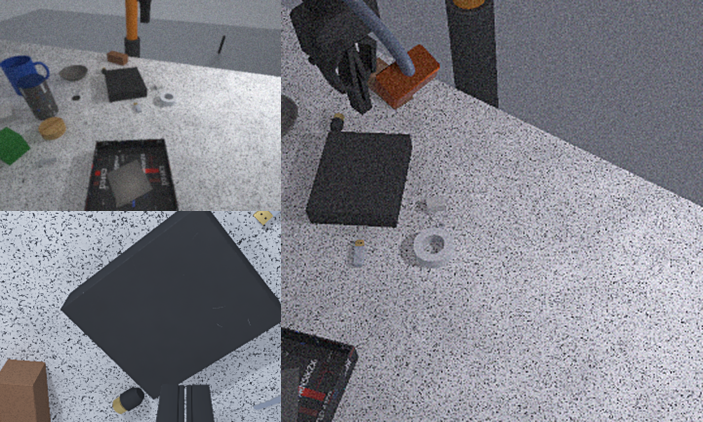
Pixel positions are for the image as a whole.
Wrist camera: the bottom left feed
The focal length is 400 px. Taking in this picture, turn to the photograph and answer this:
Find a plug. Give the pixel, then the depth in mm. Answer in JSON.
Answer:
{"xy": [128, 399], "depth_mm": 432}

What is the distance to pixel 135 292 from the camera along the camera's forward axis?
1.145ft

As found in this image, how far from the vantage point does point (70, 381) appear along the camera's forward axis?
452mm

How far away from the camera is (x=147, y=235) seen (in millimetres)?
346

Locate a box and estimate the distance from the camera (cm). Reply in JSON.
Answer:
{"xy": [175, 301], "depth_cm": 34.9}

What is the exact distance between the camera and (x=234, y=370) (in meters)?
0.421

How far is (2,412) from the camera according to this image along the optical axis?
1.415ft

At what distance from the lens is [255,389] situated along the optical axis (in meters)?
0.431
